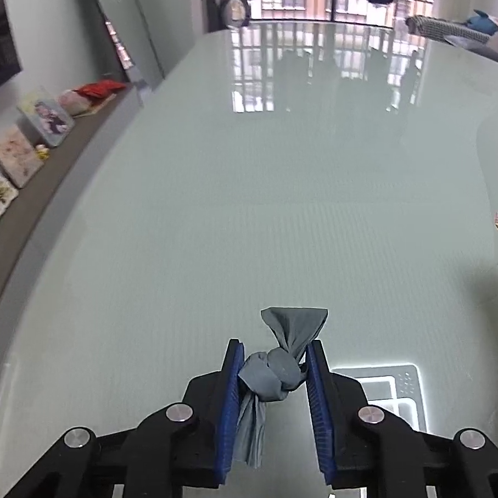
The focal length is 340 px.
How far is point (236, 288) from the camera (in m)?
0.197
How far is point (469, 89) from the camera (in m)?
0.454
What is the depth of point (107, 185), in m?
0.267
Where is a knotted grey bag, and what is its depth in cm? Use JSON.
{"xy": [273, 374], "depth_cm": 10.8}
